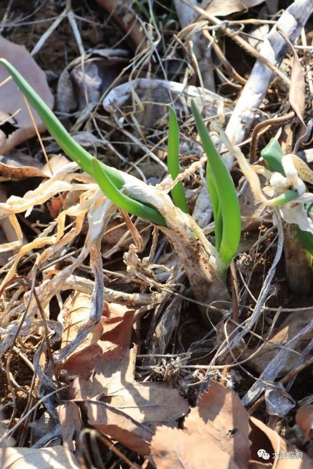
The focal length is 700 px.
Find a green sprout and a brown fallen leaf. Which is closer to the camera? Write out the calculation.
Green sprout: pixel (220, 195), depth ≈ 27.5 cm
Brown fallen leaf: pixel (296, 91), depth ≈ 35.1 cm
Compare the depths: 27.5 < 35.1
Answer: green sprout
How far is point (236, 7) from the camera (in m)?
0.426
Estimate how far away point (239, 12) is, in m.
0.433
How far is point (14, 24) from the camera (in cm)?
44.5
